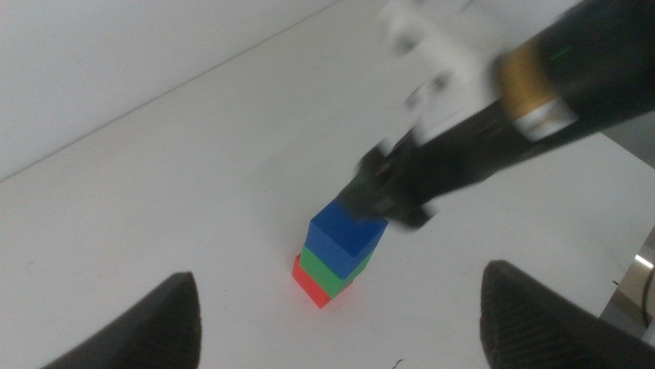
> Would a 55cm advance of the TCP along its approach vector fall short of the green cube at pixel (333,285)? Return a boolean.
False
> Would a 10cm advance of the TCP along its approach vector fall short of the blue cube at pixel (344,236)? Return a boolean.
True
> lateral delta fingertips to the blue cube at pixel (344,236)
Around 1.1cm to the right.
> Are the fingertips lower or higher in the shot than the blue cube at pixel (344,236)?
In the shot, the fingertips appear lower than the blue cube at pixel (344,236).
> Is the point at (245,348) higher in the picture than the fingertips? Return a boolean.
False.
